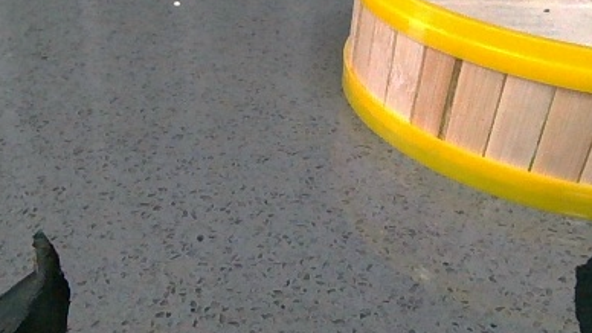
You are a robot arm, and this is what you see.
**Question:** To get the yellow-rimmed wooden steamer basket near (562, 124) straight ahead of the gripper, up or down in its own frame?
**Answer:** down

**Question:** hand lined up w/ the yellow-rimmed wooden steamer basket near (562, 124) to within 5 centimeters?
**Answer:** no

